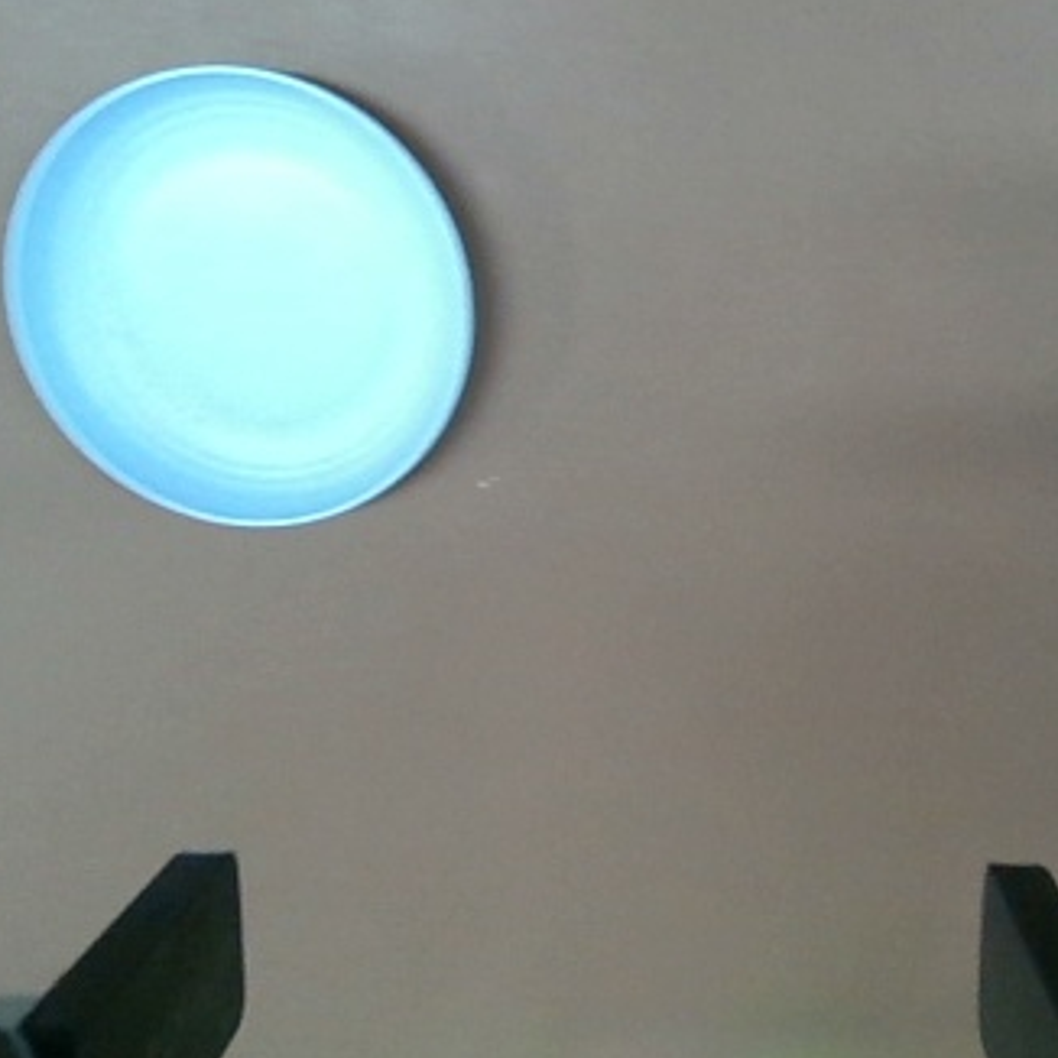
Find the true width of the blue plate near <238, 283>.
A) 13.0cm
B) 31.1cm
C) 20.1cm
C
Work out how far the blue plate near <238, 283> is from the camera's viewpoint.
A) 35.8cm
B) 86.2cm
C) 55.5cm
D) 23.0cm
C
